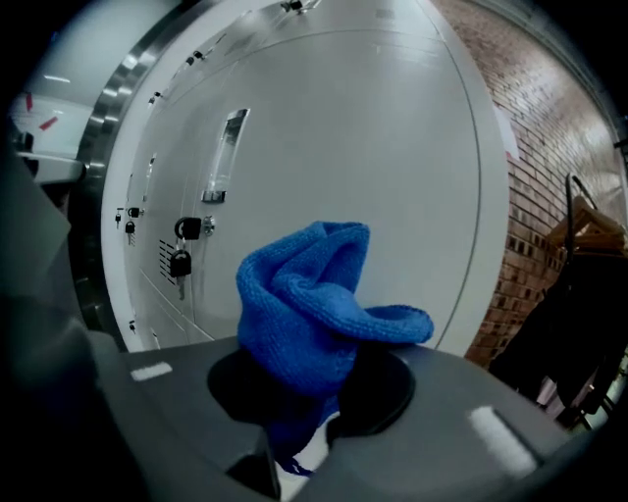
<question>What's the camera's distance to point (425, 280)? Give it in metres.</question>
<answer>Point (425, 280) sits about 0.079 metres away.</answer>
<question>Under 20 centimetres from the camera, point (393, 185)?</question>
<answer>Yes.</answer>
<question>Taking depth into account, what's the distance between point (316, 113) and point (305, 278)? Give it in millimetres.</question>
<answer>124 millimetres or so.</answer>
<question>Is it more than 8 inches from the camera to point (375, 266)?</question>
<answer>No.</answer>
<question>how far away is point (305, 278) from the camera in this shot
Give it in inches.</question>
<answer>2.6 inches, roughly.</answer>
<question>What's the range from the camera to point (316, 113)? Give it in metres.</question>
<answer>The camera is 0.092 metres from point (316, 113).</answer>
